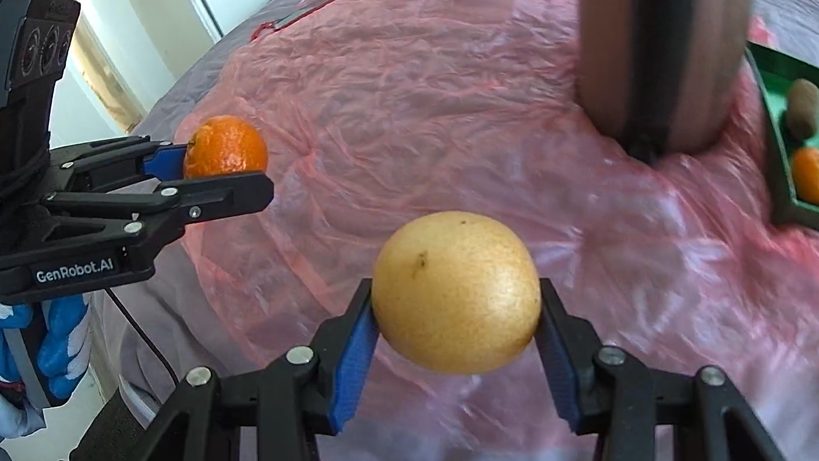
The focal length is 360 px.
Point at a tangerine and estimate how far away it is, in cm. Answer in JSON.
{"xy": [224, 145], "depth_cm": 13.4}
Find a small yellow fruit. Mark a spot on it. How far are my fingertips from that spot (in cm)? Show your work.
Where the fingertips would meet: pixel (457, 291), depth ≈ 12.9 cm
Small yellow fruit: pixel (454, 281), depth ≈ 8.8 cm
Forward = object depth - fingertip depth = 8.8 - 12.9 = -4.1 cm
Right of the fingertips ≈ -0.1 cm
Down from the fingertips ≈ -1.4 cm
Distance = √(forward² + right² + down²) = √((-4.1)² + (-0.1)² + (-1.4)²) = 4.3 cm
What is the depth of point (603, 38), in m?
0.21
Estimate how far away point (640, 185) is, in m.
0.21
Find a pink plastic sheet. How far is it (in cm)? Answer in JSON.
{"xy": [424, 92], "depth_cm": 31.5}
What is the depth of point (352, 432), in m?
0.16
